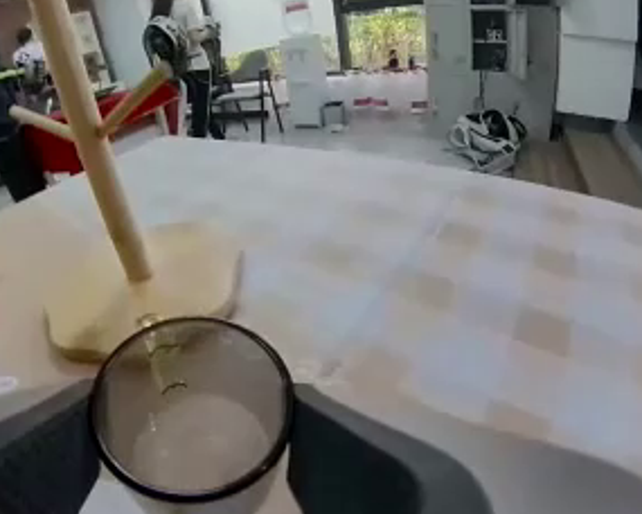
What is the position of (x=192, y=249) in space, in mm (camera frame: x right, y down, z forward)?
(-98, -5, 251)

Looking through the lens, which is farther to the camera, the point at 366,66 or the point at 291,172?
the point at 366,66

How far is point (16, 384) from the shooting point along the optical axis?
0.150 meters

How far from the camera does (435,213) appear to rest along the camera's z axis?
0.294m

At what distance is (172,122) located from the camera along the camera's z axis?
1.643 metres

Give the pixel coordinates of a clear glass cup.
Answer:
(192, 424)

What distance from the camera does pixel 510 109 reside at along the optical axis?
233.5cm

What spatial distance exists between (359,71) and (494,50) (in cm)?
131.0

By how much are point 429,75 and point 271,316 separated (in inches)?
108.54

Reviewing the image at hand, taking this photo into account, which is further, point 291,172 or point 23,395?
point 291,172

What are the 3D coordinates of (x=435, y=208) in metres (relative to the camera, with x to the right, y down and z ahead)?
(0.099, -0.040, 0.301)

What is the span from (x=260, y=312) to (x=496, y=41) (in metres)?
2.748

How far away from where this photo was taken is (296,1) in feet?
8.348

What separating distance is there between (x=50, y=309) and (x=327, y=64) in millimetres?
3779

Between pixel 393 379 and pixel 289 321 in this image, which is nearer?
pixel 393 379

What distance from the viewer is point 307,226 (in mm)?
289

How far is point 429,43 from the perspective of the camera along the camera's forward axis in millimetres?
2302

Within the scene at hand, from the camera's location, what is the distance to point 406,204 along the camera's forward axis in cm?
30.9
